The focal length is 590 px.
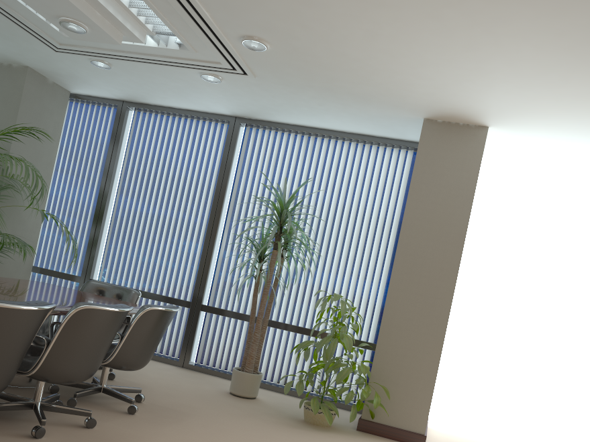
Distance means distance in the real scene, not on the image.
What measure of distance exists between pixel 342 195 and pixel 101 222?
3.01 m

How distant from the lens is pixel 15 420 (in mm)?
3698

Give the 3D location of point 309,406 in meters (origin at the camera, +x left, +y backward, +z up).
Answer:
(-0.13, -5.32, -1.70)

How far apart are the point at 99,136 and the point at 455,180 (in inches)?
181

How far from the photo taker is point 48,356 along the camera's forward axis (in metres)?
3.47

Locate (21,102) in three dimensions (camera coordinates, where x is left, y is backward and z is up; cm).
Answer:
(311, -691, 134)

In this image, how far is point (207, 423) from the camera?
458 cm

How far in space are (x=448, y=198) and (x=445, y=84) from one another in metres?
1.17

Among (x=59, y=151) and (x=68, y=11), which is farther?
(x=59, y=151)

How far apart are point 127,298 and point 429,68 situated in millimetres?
3457

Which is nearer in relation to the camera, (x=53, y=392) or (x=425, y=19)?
(x=425, y=19)

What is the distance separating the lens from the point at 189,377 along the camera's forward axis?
6357 millimetres

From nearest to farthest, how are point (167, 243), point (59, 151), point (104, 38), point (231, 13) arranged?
point (231, 13) < point (104, 38) < point (167, 243) < point (59, 151)

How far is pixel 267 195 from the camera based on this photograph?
23.0 feet

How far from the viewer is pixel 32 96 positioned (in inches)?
278

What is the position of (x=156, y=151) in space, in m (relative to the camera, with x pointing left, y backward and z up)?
(1.74, -7.52, 0.86)

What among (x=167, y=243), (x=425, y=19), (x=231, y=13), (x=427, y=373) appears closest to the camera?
(x=425, y=19)

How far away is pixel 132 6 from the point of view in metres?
4.72

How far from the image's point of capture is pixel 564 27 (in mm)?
3632

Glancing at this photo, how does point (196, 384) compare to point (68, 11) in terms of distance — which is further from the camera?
point (196, 384)

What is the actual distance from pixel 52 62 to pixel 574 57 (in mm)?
5197

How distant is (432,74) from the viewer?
186 inches

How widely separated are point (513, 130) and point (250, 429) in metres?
3.58
